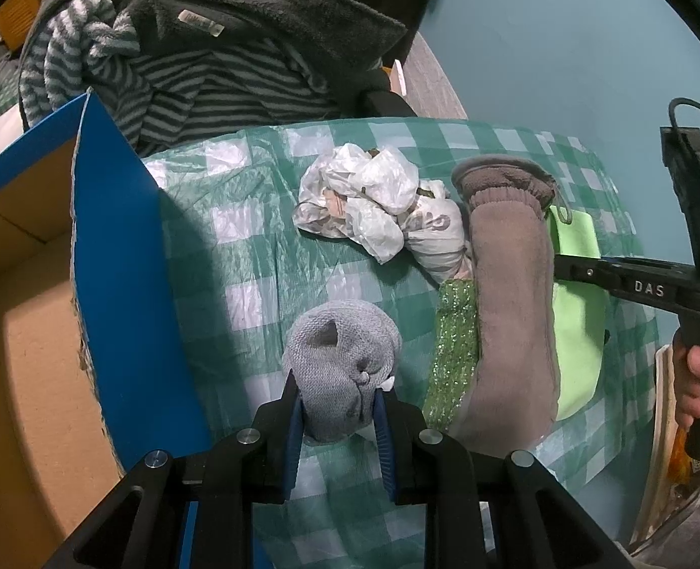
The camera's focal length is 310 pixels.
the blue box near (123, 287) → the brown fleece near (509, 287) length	19.5 cm
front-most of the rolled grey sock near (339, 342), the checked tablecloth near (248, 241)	The rolled grey sock
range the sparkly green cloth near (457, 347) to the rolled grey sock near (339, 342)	11.6 cm
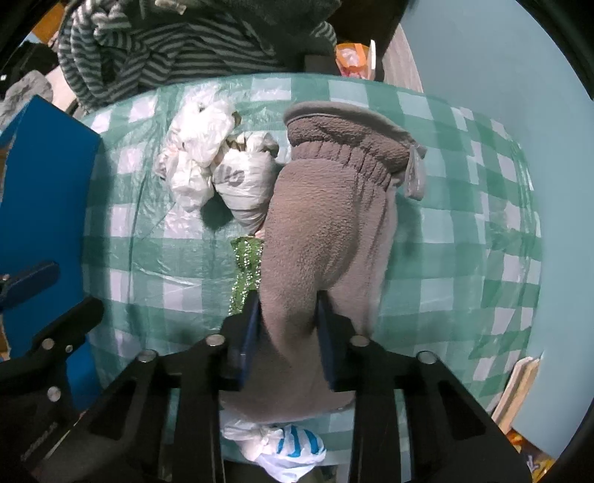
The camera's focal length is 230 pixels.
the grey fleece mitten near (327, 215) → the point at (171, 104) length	19.4 cm
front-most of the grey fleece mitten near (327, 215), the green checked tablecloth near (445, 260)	The grey fleece mitten
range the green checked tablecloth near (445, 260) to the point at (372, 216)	11.0 cm
